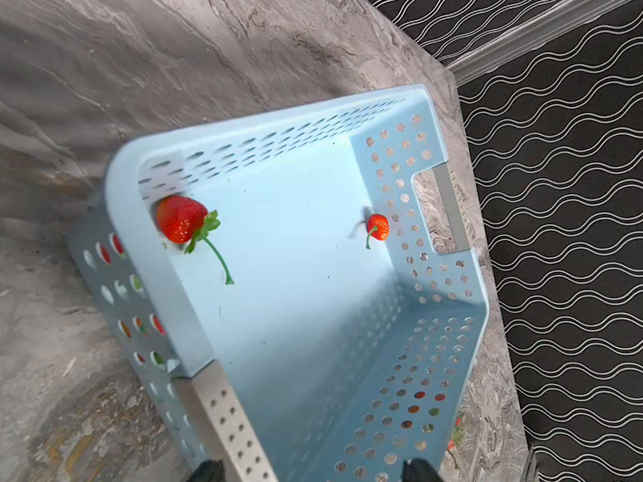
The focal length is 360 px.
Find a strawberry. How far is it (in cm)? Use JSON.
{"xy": [184, 220], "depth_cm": 19.0}
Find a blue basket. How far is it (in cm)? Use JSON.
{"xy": [341, 335], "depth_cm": 30.2}
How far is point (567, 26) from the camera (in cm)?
62.8
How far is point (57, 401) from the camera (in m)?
0.149
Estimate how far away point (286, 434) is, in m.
0.240
